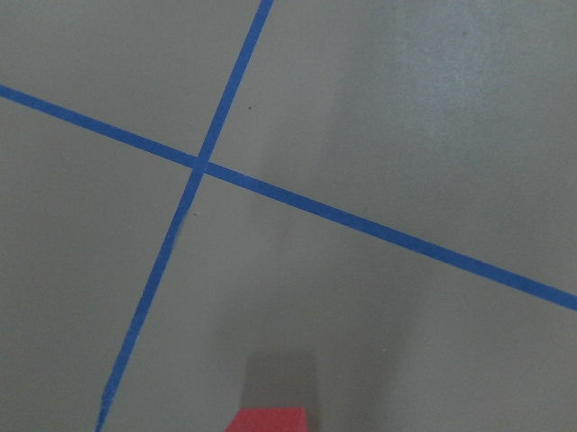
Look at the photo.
- depth of the surface at 59,154 (centimeters): 35.4
- straight-line distance the surface at 309,245 to the surface at 290,137 (centimeters): 8.6
- sensor-to-surface at 326,310 distance (centimeters): 31.0
- the surface at 309,245 depth estimate (centimeters): 31.6
